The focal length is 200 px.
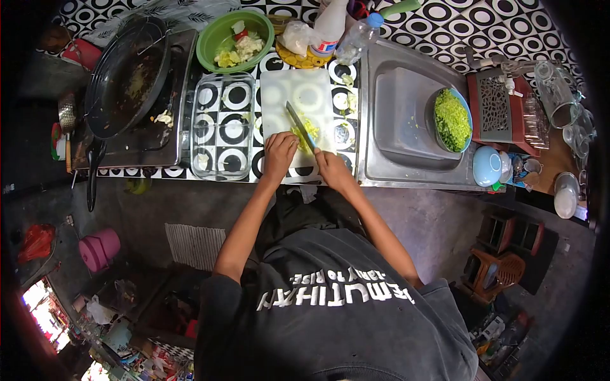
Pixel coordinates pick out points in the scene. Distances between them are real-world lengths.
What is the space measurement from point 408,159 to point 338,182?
34.2 centimetres

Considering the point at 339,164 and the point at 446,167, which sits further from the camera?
the point at 446,167

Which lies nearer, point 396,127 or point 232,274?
point 232,274

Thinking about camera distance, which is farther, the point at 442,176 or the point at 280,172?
the point at 442,176

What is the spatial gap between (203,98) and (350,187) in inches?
18.71

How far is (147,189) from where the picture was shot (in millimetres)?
1187

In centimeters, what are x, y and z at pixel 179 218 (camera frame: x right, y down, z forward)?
(-97.9, 26.8, 129.3)

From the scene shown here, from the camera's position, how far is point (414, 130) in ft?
1.737

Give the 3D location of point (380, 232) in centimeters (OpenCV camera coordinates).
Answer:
(15.5, 9.6, 36.6)

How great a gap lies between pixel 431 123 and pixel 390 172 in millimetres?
209

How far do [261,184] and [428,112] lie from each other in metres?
0.524

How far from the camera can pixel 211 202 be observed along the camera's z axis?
1.347 m

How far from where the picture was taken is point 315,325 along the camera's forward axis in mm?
176

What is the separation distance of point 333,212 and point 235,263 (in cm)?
31.7

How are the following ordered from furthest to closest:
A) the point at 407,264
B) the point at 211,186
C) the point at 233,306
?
the point at 211,186, the point at 407,264, the point at 233,306

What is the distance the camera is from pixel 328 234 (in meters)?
0.397

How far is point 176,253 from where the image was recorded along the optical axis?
133.3 centimetres

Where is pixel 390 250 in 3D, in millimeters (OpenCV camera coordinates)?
(175, 134, 351)

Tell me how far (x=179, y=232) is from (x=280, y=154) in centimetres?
134.7

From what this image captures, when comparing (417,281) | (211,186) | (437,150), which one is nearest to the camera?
(417,281)

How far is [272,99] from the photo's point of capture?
504mm

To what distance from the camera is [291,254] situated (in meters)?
0.358

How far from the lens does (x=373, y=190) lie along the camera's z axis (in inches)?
55.19
